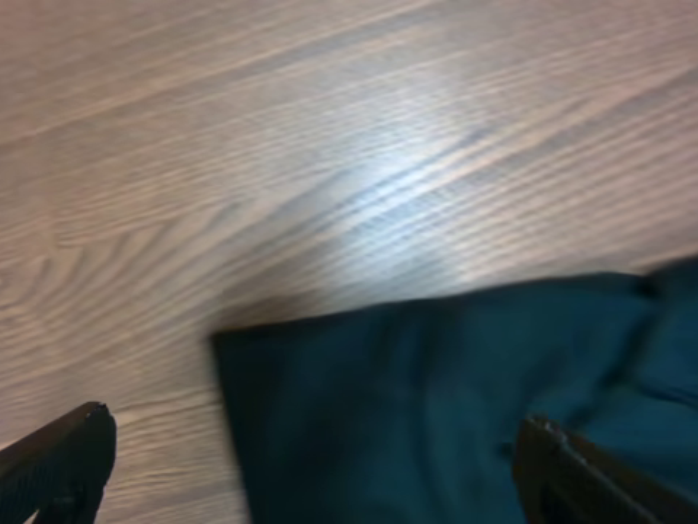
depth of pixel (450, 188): 0.337 m.
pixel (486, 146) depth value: 0.336 m.
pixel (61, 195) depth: 0.328 m.
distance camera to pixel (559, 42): 0.336 m.
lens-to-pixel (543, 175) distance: 0.338 m.
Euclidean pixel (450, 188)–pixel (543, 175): 0.065 m.
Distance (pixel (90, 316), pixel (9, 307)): 0.062 m.
